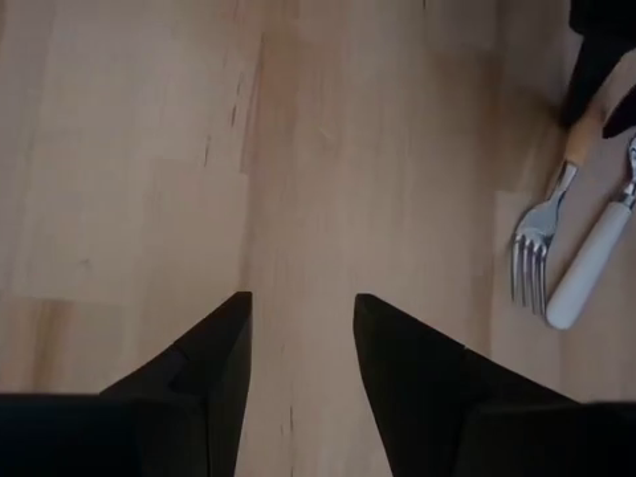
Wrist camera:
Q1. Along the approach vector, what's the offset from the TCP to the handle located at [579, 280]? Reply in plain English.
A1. Something like 11.9 cm.

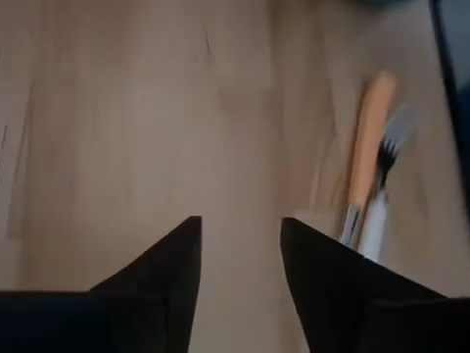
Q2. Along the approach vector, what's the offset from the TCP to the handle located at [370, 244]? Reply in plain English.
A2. Something like 8.5 cm.

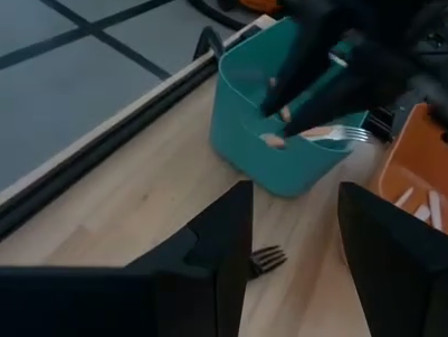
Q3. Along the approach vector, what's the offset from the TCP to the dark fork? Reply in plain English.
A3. Something like 23.0 cm.

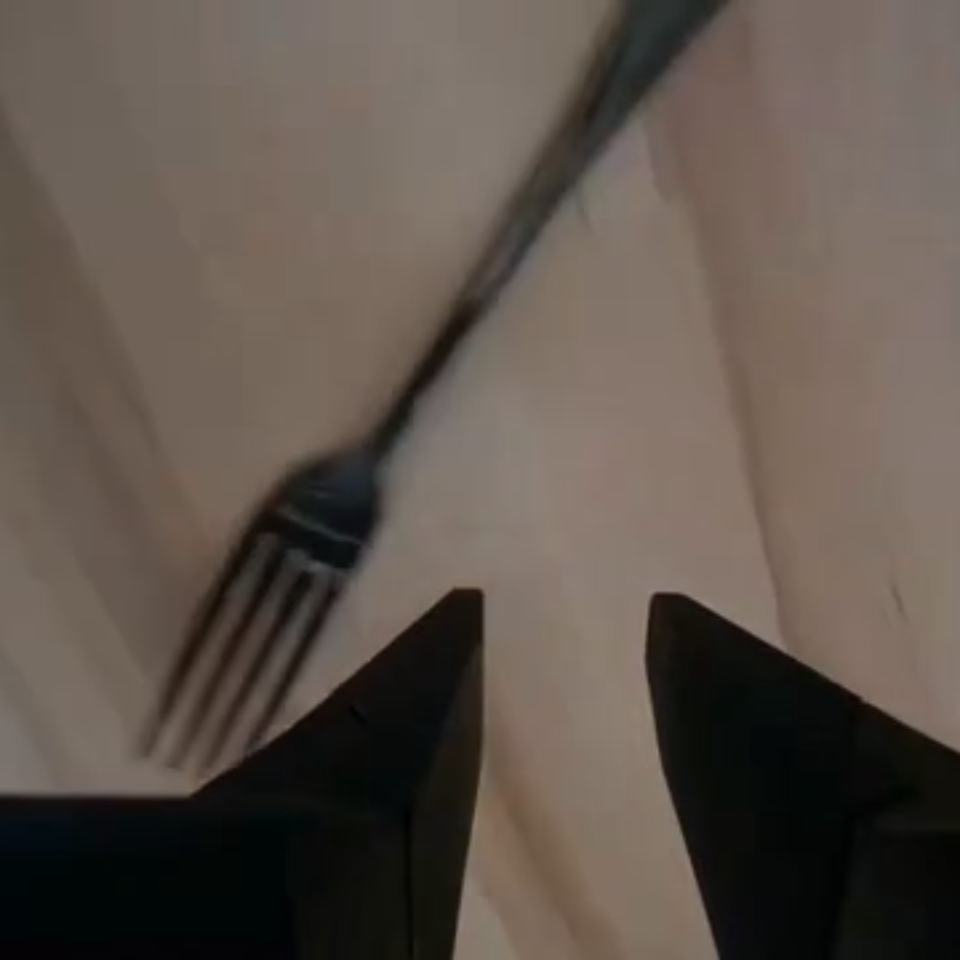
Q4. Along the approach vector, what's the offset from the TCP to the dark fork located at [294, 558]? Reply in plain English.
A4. Something like 6.6 cm.

